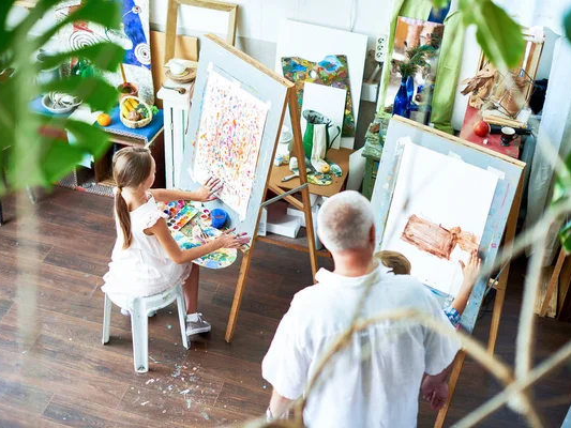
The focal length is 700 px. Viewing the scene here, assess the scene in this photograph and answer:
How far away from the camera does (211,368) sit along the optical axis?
3.07 metres

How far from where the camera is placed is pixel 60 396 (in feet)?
9.62

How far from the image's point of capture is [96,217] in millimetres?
3840

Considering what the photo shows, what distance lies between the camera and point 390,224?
8.59 ft

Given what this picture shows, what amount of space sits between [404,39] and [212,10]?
1012 millimetres

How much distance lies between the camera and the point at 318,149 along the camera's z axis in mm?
3450

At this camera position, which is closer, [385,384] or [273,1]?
[385,384]

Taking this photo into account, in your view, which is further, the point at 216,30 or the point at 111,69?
the point at 216,30

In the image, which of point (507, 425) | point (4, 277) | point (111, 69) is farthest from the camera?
point (4, 277)

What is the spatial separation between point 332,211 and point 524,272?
7.30ft

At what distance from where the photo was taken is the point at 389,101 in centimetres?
343

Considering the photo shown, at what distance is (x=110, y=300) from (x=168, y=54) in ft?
4.62

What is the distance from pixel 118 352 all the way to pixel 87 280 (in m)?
0.50

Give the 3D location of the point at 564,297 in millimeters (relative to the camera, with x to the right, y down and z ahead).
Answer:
(1298, 392, 3270)

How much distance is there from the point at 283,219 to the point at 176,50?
1088mm

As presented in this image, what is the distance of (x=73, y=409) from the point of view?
289 cm

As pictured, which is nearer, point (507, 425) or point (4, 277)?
point (507, 425)

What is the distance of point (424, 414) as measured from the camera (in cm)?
294

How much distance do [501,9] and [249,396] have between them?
286cm

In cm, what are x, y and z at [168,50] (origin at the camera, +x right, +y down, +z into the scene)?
(-62, -86, 371)

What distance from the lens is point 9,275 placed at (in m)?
3.43

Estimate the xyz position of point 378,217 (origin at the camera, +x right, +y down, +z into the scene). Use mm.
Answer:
(352, 14, 2658)

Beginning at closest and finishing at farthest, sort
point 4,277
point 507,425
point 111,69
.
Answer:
1. point 111,69
2. point 507,425
3. point 4,277
